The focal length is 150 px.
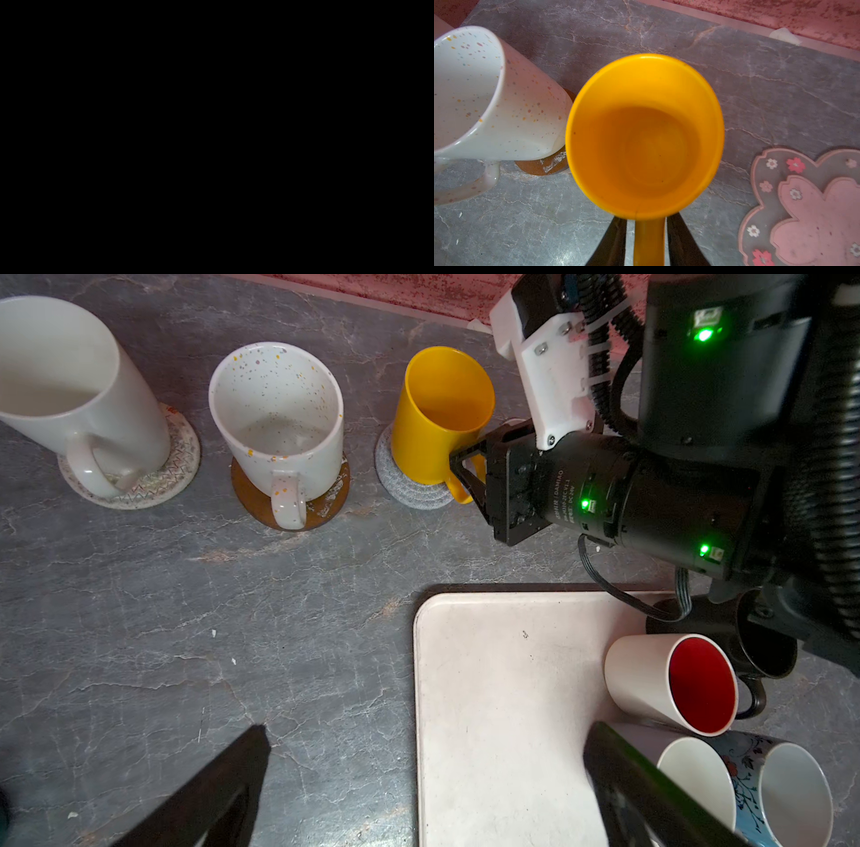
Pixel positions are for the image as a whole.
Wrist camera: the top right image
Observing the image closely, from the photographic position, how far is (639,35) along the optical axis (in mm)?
218

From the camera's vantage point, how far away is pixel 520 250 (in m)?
0.173

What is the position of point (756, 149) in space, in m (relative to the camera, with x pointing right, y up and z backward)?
(0.121, -0.019, -0.161)

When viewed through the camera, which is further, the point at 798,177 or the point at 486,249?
the point at 486,249

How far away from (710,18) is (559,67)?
9.22 inches

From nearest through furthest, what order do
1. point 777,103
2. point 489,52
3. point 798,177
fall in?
point 489,52, point 798,177, point 777,103

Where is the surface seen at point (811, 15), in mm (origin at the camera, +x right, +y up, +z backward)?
(202, 128, -179)

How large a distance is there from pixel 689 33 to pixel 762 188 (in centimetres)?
19.7

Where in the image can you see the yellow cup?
[645, 136]

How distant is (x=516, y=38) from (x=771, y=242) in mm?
432

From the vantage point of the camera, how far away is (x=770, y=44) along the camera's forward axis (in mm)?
186

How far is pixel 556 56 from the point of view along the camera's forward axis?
0.760ft

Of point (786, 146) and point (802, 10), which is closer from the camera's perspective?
point (786, 146)

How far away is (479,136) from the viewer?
0.094 meters

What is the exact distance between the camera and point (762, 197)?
0.491 feet

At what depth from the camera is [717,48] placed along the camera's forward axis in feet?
0.641

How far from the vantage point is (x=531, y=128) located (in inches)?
4.74
